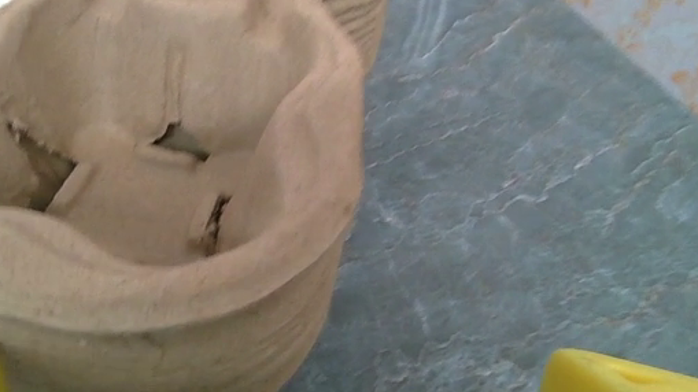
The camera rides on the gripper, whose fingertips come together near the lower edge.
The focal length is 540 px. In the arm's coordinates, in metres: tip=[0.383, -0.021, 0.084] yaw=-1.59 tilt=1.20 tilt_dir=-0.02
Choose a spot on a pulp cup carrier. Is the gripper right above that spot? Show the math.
Pulp cup carrier: pixel (144, 165)
Spot straight below the gripper: (273, 375)
Error right in the image ≈ -0.035 m
Error up in the image ≈ 0.063 m
Image right, in the arm's axes = (cos(yaw), sin(yaw)) = (cos(-1.59), sin(-1.59)) = (-0.019, -1.000)
Image up, in the arm's axes = (-sin(yaw), cos(yaw)) = (1.000, -0.019)
Move = error right × image right + error up × image up = -0.035 × (-0.019, -1.000) + 0.063 × (1.000, -0.019) = (0.064, 0.034) m
New position = tip + move = (0.383, -0.021) + (0.064, 0.034) = (0.447, 0.013) m
Length of the move = √(0.064² + 0.034²) = 0.072 m
Lined up (within 0.02 m)? 0.072 ≥ 0.02, so no
